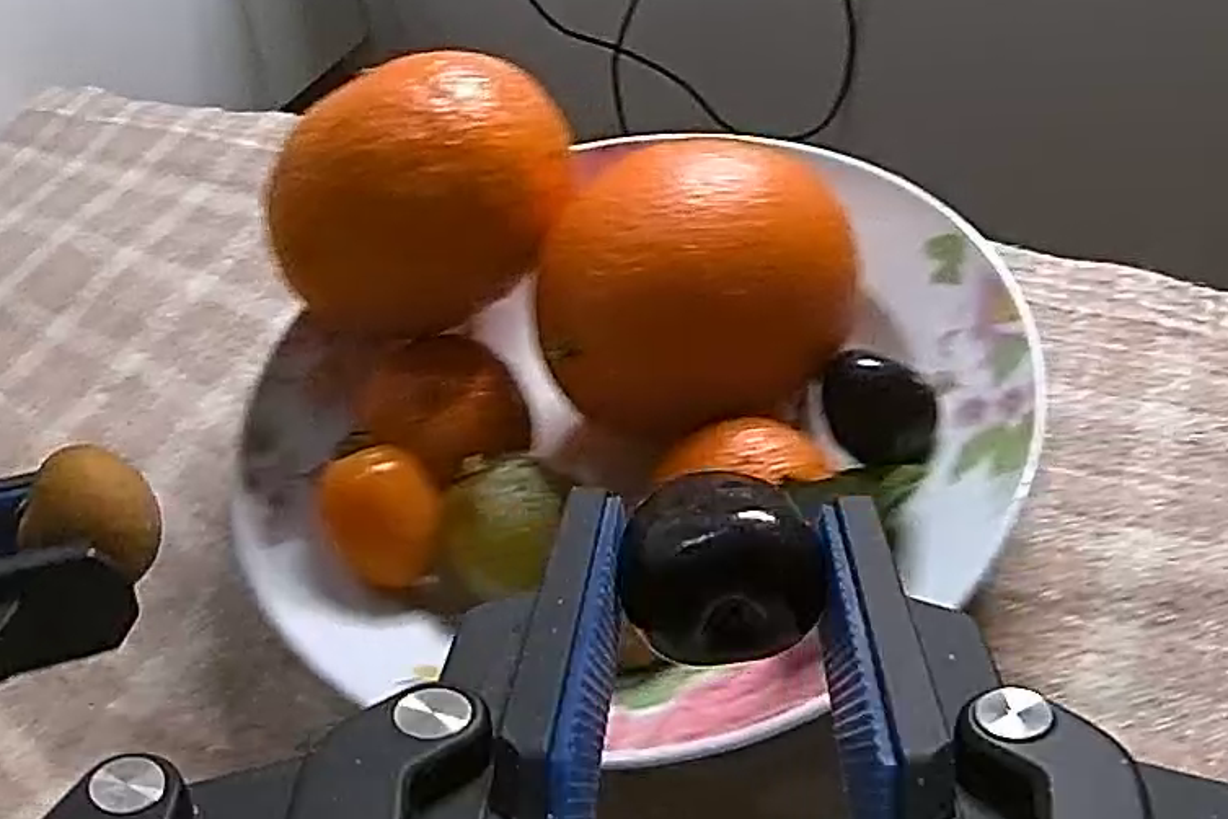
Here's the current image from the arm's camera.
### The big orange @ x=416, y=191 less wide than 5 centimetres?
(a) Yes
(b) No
b

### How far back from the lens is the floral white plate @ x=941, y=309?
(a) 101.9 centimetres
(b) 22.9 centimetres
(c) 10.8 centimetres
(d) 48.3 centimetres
b

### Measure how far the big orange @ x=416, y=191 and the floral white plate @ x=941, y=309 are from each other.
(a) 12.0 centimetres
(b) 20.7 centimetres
a

